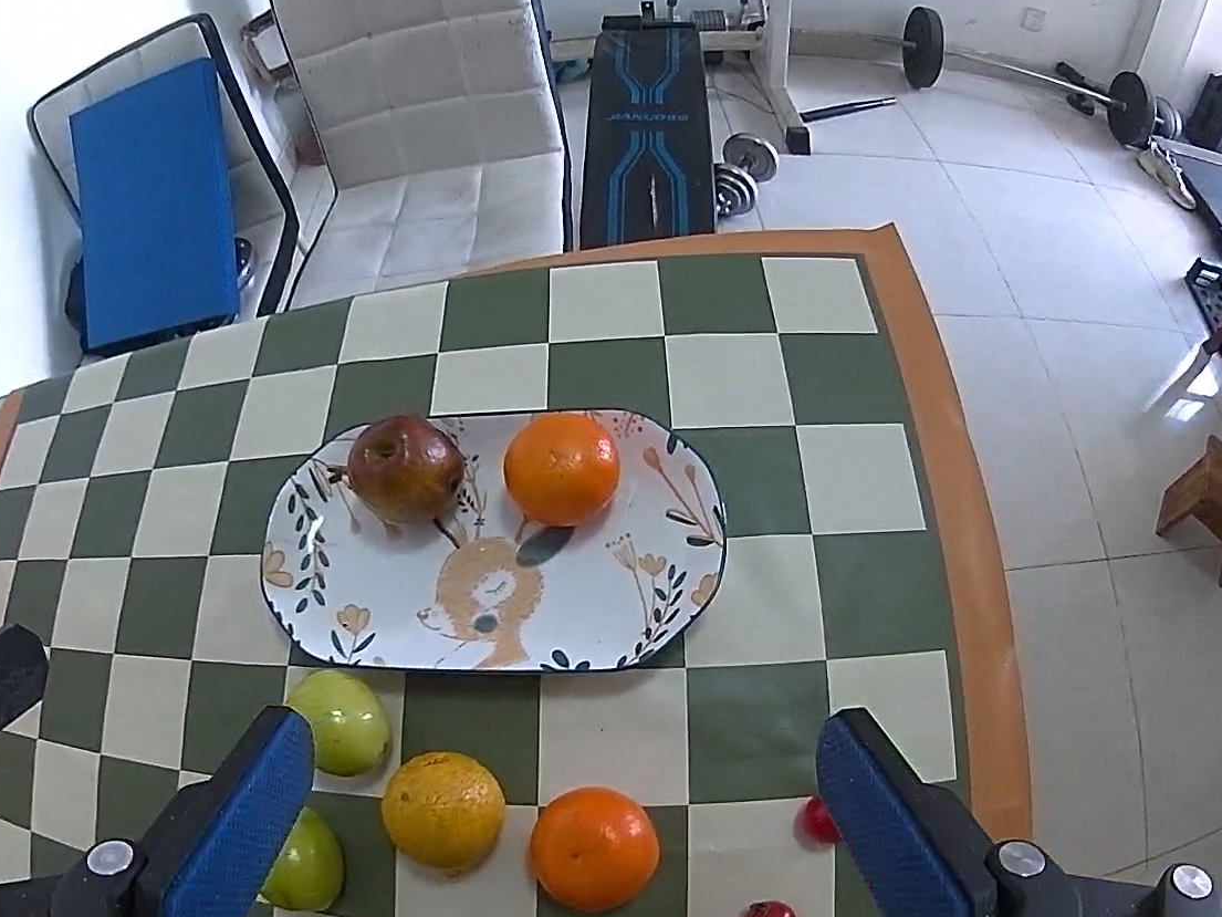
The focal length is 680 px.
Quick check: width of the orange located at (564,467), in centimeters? Approx. 6.2 cm.
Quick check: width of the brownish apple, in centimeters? Approx. 6.6 cm.
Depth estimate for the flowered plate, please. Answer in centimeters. Approx. 38.8 cm.
